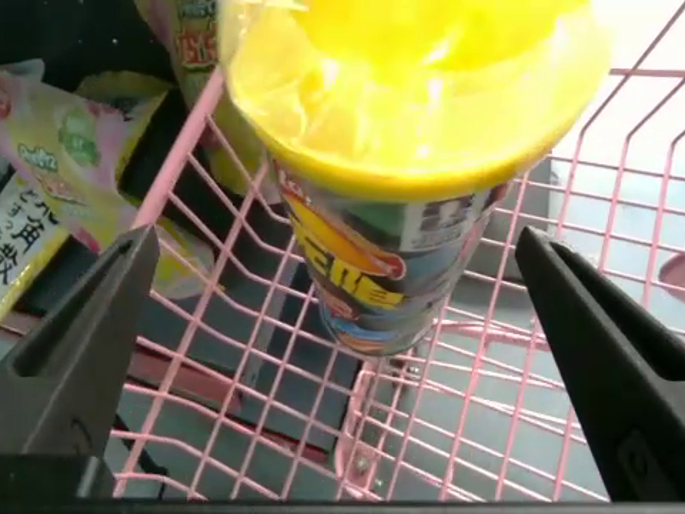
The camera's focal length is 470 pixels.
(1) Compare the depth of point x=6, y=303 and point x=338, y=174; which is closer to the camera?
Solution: Point x=338, y=174
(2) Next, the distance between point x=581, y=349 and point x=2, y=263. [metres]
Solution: 0.510 metres
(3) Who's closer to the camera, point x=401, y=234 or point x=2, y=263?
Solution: Point x=401, y=234
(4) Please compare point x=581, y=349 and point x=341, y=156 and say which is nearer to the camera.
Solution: Point x=341, y=156
